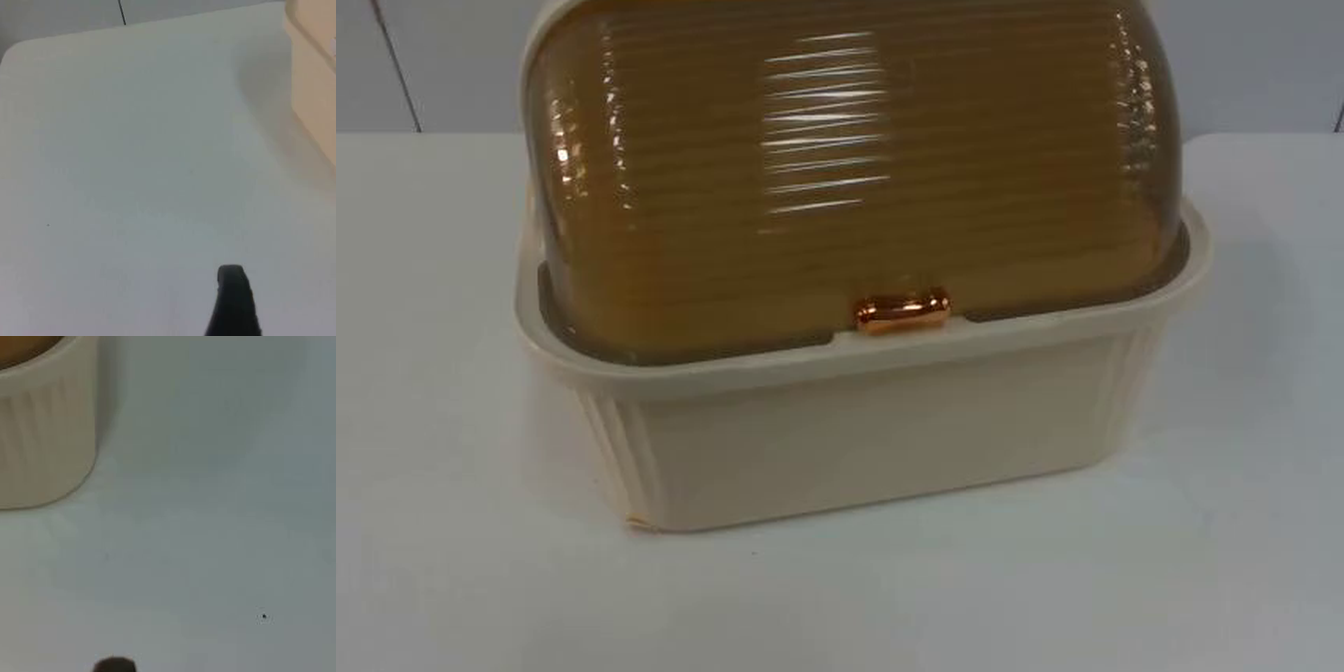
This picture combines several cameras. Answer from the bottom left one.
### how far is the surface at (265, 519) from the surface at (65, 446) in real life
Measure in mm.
144 mm or so.

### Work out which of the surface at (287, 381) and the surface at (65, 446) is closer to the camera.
It looks like the surface at (65, 446) is nearer.

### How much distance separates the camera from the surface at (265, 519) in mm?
The surface at (265, 519) sits about 492 mm away.

